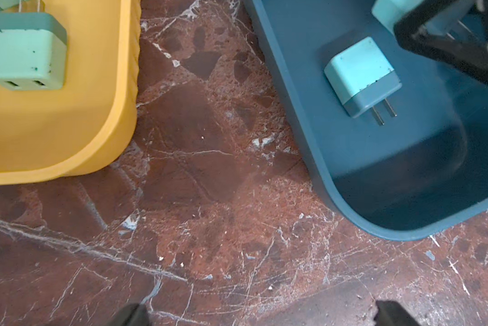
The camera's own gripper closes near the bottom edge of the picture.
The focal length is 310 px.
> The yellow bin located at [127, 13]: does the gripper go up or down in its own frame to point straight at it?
You'd move up.
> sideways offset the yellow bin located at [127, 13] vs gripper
I'd say 7.9 centimeters left.
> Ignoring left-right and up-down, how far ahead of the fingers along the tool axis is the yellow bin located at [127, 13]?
It's 13.5 centimeters.
